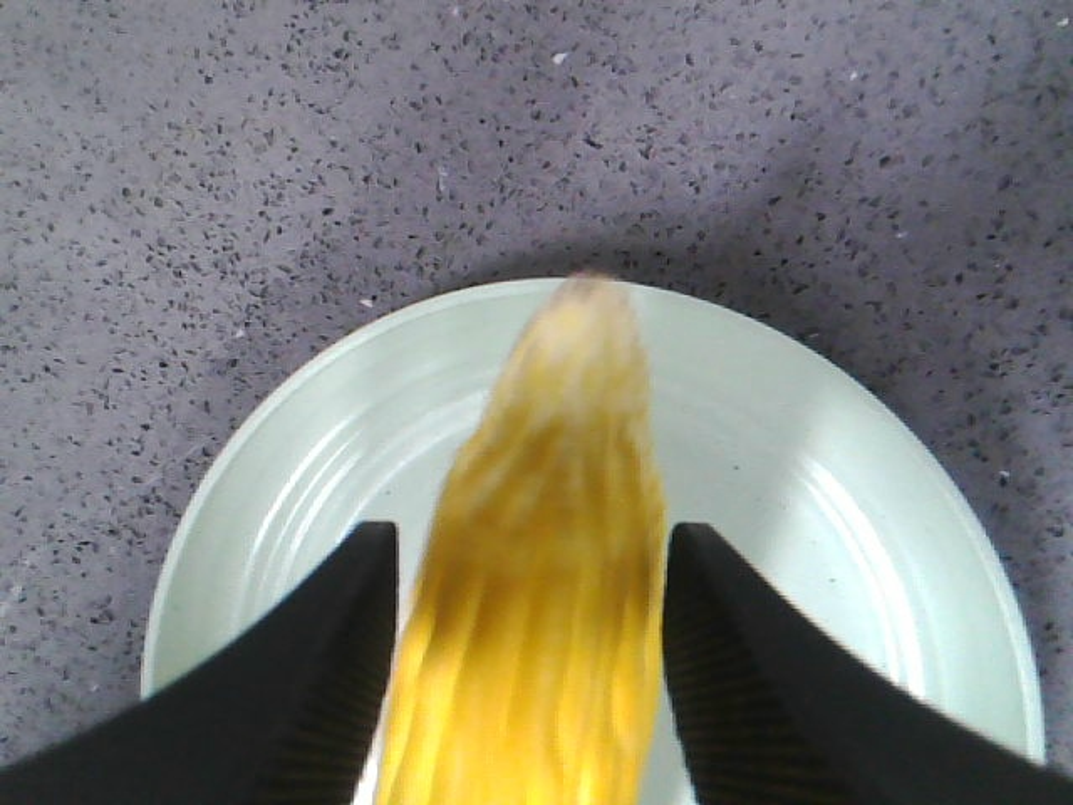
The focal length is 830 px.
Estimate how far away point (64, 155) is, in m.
0.231
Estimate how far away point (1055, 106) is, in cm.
18.7
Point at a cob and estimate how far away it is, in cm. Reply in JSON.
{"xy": [527, 675], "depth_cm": 11.7}
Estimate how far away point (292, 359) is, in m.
0.217
